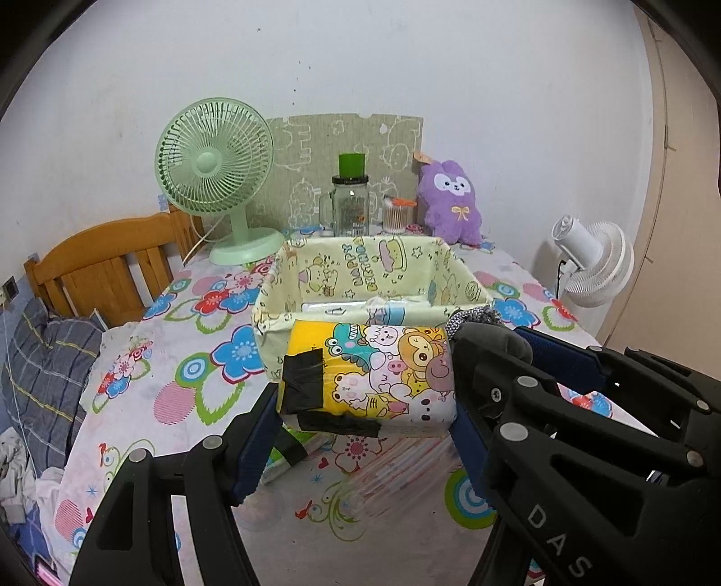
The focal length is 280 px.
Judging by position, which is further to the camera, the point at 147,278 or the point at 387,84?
the point at 147,278

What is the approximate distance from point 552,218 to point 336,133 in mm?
719

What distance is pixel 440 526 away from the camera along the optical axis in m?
0.155

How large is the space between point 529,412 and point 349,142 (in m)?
0.660

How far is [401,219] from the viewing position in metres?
0.605

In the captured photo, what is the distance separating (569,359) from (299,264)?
29.9 centimetres

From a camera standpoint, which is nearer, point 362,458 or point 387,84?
point 362,458

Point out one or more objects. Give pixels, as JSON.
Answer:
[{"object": "pale yellow fabric-lined storage box", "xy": [288, 288]}]

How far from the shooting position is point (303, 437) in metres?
0.199

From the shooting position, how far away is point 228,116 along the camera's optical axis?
314mm

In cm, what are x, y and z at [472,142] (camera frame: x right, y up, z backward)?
(28.5, 44.9, -57.7)

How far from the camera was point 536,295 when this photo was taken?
16.23 inches

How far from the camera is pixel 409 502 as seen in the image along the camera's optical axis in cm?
17.4

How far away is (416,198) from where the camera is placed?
0.657 m

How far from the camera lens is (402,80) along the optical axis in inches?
18.62

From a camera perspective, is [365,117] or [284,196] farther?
[284,196]

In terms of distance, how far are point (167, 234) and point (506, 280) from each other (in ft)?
2.594

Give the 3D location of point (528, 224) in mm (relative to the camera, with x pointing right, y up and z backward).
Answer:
(521, 285, -728)
